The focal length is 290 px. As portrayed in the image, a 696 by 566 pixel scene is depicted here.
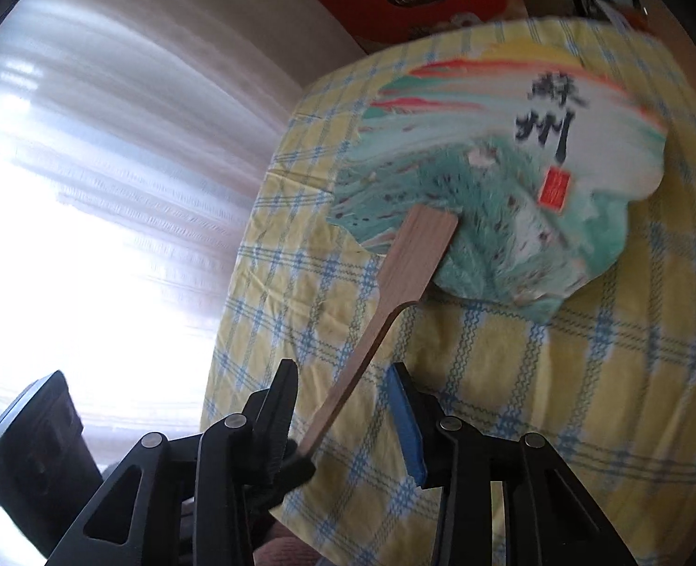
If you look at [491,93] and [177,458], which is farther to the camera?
[491,93]

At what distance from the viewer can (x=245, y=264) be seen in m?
0.23

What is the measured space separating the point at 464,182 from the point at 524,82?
0.289 ft

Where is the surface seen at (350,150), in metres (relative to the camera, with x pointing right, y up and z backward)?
(0.002, 0.091, -0.183)

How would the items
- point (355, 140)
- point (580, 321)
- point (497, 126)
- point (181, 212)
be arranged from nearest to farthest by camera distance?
point (580, 321), point (497, 126), point (355, 140), point (181, 212)

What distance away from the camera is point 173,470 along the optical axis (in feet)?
0.19

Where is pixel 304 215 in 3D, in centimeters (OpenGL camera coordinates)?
(-3.0, 4.8, -20.0)

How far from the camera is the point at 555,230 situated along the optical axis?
3.60 inches

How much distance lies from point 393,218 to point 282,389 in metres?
0.10

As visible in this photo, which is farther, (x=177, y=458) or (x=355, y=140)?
(x=355, y=140)

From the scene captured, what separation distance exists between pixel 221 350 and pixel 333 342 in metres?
0.12

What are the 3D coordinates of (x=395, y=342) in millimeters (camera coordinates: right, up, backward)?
(22, -28, -132)

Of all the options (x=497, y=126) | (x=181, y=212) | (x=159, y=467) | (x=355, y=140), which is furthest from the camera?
(x=181, y=212)

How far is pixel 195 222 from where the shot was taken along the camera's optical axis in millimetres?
355

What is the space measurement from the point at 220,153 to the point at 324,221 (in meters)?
0.23

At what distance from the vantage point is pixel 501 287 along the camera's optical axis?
102 millimetres

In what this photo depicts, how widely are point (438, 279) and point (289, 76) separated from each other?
30.0 centimetres

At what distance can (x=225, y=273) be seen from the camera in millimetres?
453

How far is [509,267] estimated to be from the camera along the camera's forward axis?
0.10 metres

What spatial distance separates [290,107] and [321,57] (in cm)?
10.6

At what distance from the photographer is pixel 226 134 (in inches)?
11.51

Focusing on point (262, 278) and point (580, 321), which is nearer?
point (580, 321)

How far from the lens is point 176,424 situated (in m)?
0.38
